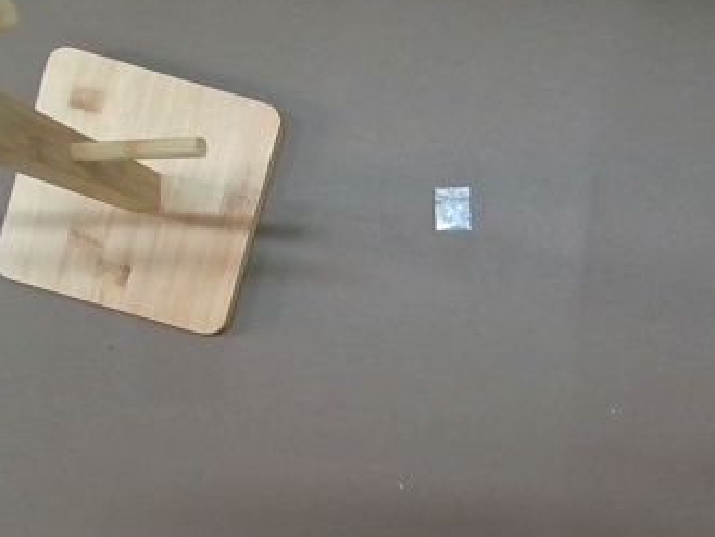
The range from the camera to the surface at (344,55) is 59.3 centimeters.
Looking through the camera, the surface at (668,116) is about 56.1 centimeters away.
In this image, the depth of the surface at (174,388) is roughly 59.2 centimeters.
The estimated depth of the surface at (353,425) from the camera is 57.3 centimeters.
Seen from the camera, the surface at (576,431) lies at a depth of 55.3 centimeters.
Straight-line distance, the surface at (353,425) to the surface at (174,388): 12.4 centimeters.
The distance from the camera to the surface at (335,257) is 58.4 centimeters.
